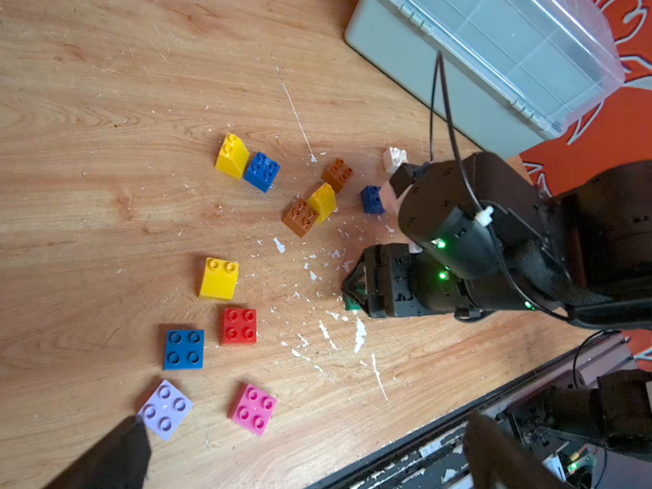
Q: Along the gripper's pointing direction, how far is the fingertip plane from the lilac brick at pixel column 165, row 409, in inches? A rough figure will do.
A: I'd say 5 inches.
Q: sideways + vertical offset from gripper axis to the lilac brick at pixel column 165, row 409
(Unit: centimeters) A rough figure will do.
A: The gripper should go 11 centimeters left and 14 centimeters down.
